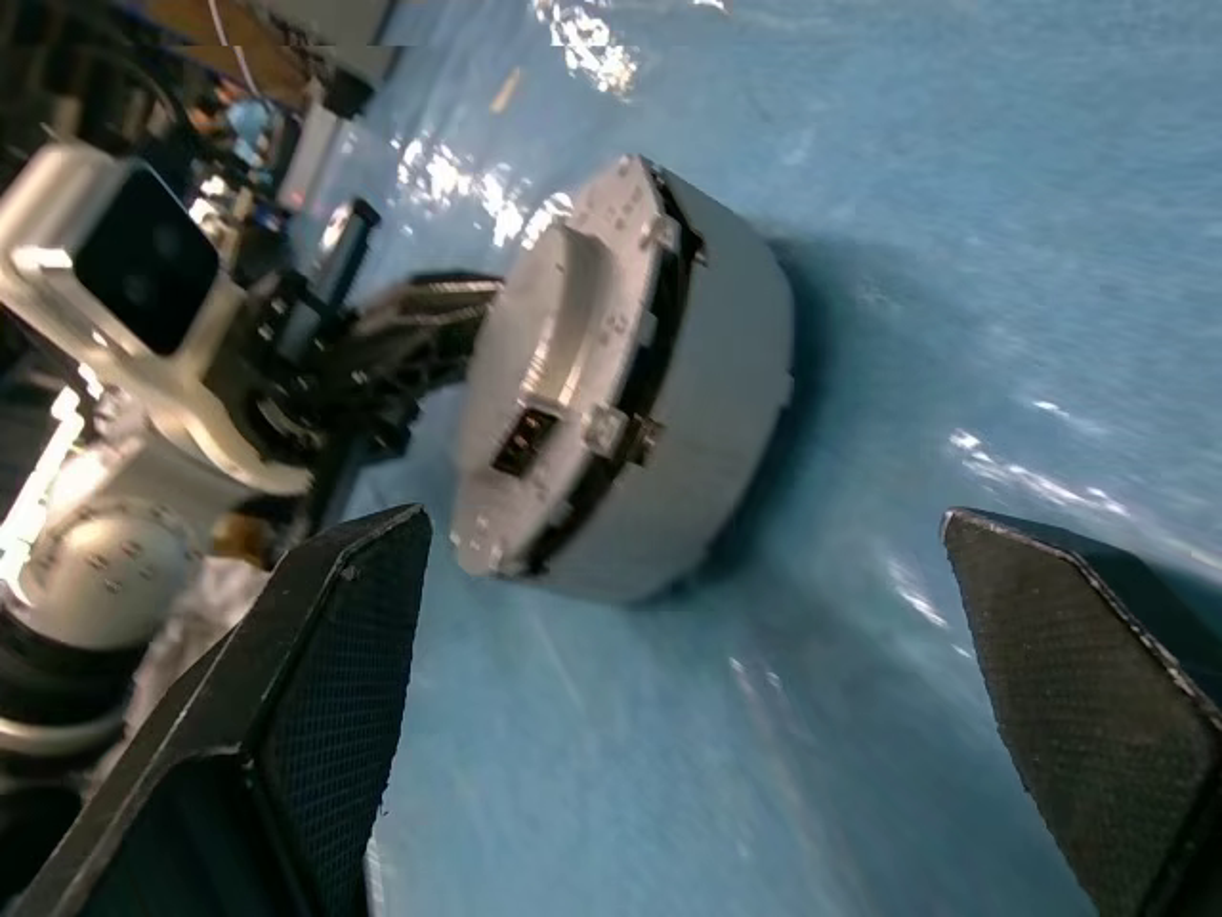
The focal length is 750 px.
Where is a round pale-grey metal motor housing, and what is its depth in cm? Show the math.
Position in the image: (631, 381)
Endpoints: (526, 579), (718, 205)
Size in pixels = √((718 - 526)² + (579 - 205)²) = 420 px
Real size ≈ 7.3 cm
Depth = focal length × real size / size in pixels = 750 × 7.3 / 420 = 13.0 cm
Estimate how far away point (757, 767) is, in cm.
12.4
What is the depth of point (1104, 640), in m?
0.069
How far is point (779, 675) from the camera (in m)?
0.125
